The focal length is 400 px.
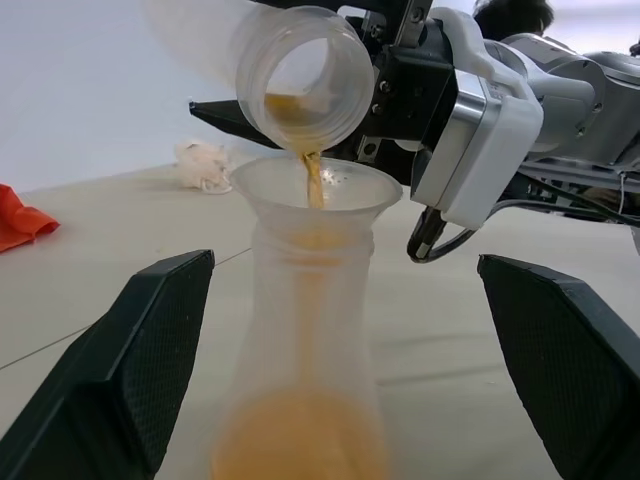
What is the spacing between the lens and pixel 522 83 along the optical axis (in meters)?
0.13

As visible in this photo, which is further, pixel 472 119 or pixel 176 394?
pixel 472 119

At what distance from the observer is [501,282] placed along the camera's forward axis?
9.2 centimetres

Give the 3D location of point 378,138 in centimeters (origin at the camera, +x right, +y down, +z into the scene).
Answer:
(2.2, -3.8, 14.5)

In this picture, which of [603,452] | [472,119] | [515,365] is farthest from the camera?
[472,119]

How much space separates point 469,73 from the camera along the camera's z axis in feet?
0.43

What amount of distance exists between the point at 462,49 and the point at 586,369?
0.12 metres

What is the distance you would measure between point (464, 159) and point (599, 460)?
0.09 m

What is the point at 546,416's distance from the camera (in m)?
0.07

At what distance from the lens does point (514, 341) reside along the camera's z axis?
0.278 feet

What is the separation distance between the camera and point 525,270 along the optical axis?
0.08 metres

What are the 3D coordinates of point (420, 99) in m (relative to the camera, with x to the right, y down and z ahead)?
(0.034, -0.048, 0.132)

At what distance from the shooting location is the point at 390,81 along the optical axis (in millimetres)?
130

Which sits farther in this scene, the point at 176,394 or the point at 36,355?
the point at 36,355

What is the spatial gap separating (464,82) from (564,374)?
0.09m

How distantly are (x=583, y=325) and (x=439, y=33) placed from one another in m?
0.13

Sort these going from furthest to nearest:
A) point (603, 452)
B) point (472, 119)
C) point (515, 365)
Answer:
point (472, 119) > point (515, 365) > point (603, 452)

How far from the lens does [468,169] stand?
125mm

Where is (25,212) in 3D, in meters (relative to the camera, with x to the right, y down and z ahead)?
(-0.328, -0.032, 0.437)

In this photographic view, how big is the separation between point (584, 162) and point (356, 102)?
0.19 m

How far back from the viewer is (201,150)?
0.65 metres

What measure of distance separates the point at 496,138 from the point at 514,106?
11 mm

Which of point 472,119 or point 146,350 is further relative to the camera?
point 472,119
